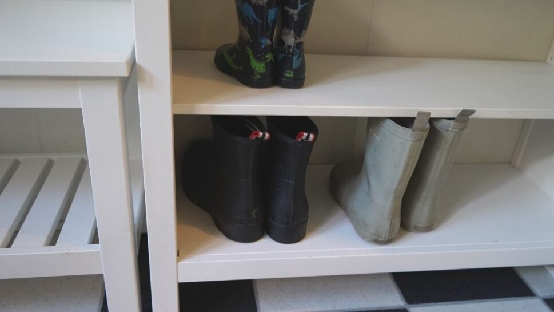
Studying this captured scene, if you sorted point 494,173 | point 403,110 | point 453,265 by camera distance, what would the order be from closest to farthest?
point 403,110 → point 453,265 → point 494,173

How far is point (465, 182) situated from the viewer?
1.12 m

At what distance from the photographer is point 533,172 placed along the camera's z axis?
3.76 feet

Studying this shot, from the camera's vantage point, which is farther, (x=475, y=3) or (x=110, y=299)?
(x=475, y=3)

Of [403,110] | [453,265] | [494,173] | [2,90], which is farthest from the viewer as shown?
[494,173]

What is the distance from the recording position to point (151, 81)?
63cm

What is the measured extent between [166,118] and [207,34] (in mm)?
352

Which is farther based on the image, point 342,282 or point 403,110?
point 342,282

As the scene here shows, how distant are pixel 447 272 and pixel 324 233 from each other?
352 mm

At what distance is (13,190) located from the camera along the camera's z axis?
903mm

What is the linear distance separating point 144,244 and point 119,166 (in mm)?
421

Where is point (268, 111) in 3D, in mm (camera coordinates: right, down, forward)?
(-12, -69, 709)

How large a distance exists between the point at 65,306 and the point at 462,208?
2.77 feet

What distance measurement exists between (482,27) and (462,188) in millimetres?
372

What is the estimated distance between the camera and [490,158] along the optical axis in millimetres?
1224

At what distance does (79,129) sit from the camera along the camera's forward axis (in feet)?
3.31

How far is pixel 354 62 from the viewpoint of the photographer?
0.96m

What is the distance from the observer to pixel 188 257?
0.80 metres

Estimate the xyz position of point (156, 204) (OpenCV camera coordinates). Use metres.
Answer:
(-0.19, 0.08, 0.72)

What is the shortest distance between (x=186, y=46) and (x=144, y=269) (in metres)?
0.48

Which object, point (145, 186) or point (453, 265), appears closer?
point (145, 186)

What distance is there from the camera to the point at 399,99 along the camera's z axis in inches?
30.9

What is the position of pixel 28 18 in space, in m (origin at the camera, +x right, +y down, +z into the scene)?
(-0.40, -0.22, 0.74)
